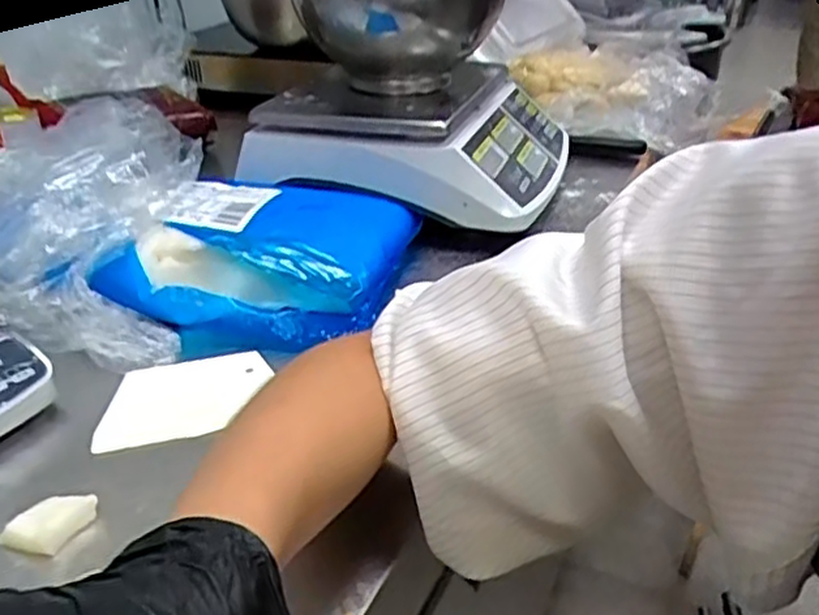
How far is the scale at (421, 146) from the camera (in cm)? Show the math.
Edge pixels: (249, 112), (562, 177)
Real size ≈ 33.2 cm
Size in pixels = √((562 − 249)² + (177 − 112)²) = 320 px
Focal length ≈ 740 px
Distance from the camera = focal length × real size / size in pixels = 740 × 33.2 / 320 = 76.8 cm
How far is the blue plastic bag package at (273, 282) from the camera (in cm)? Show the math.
Edge pixels: (90, 273), (398, 273)
Real size ≈ 25.8 cm
Size in pixels = 398 − 90 = 308 px
Distance from the camera = focal length × real size / size in pixels = 740 × 25.8 / 308 = 62.0 cm
